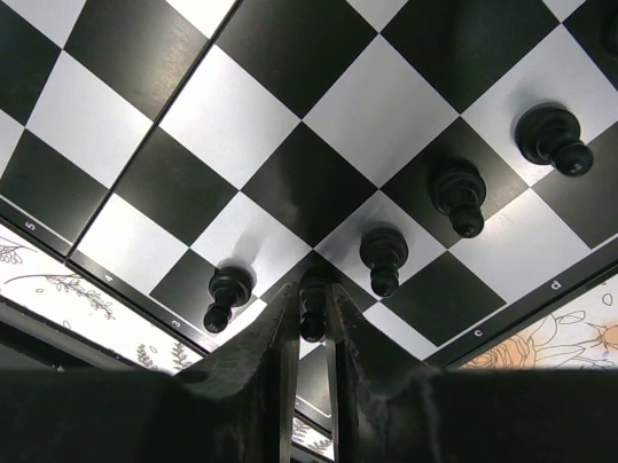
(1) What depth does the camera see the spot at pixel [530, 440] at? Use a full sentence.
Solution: The distance from the camera to the spot at pixel [530, 440] is 3.0 cm.
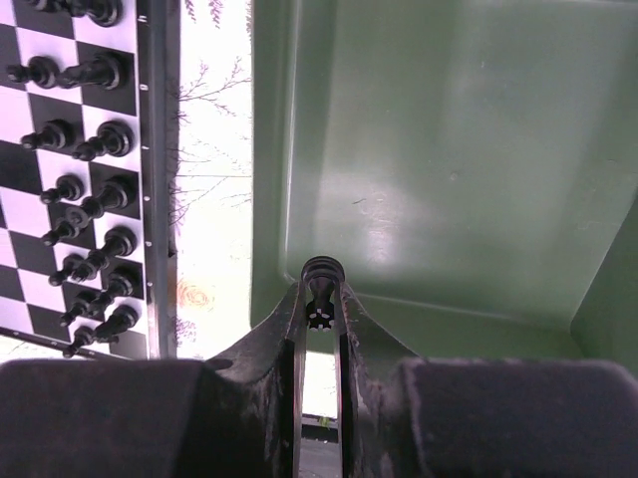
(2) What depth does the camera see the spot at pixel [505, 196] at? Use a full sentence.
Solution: The distance from the camera to the spot at pixel [505, 196] is 21.6 cm.
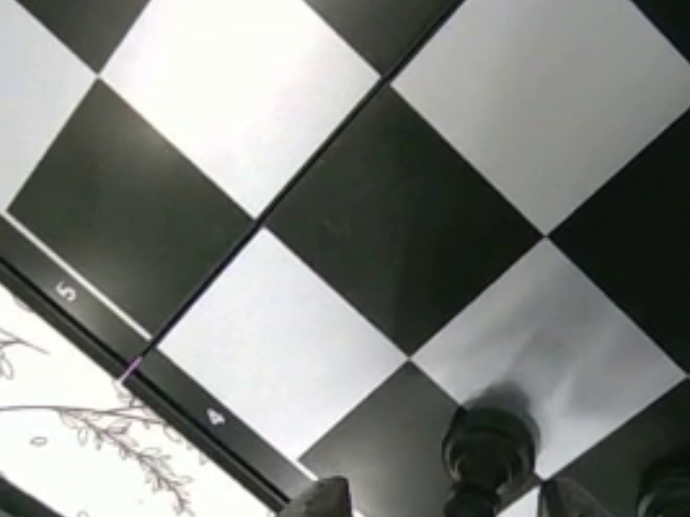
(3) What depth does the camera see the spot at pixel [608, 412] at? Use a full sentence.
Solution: The distance from the camera to the spot at pixel [608, 412] is 15.8 cm.
